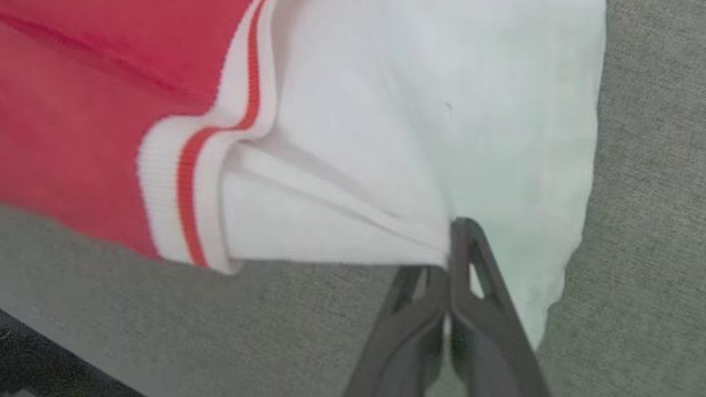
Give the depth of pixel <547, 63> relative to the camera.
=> 12.9 cm.
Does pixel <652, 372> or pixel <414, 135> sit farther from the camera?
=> Pixel <652, 372>.
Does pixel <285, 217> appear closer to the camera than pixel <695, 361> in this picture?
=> Yes.
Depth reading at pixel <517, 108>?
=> 12.7 cm.
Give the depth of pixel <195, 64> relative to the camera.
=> 14.3 cm.
